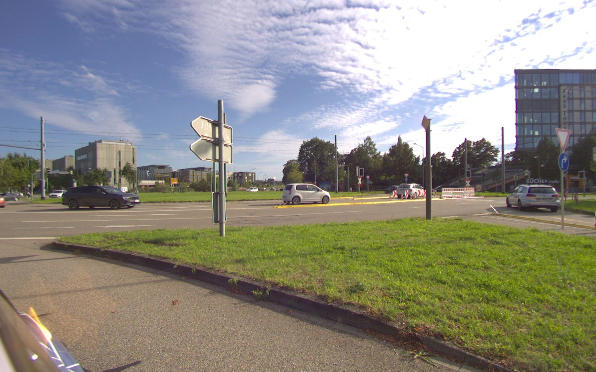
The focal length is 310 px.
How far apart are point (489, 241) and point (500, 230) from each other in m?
1.64

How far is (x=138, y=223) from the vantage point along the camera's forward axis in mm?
12443

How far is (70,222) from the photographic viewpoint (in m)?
13.1

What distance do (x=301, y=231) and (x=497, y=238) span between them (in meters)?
4.63

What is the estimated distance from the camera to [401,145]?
66.9 metres

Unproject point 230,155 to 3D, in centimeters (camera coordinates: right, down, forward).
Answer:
(-170, -79, 844)

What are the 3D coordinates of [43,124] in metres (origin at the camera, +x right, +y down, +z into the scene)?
(-26.41, -6.19, 32.72)

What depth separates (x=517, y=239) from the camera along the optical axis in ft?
22.3

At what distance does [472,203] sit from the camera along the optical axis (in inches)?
935

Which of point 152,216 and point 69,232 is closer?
point 69,232

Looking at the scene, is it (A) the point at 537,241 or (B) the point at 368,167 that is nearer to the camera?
(A) the point at 537,241

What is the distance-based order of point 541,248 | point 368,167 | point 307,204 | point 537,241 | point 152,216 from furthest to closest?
point 368,167
point 307,204
point 152,216
point 537,241
point 541,248

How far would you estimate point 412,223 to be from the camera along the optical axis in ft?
32.1

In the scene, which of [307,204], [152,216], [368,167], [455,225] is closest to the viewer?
[455,225]

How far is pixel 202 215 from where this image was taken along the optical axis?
50.3ft

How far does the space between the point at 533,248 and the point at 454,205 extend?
53.8 feet

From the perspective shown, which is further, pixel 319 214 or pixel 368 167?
pixel 368 167

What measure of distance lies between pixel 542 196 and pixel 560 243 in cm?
1244

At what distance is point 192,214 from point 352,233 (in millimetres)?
10374

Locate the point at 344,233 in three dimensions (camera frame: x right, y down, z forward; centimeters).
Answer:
(132, 124, 808)

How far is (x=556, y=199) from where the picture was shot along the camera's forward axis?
16.1 meters

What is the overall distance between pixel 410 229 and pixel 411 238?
1.55m

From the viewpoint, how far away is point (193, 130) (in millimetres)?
6892
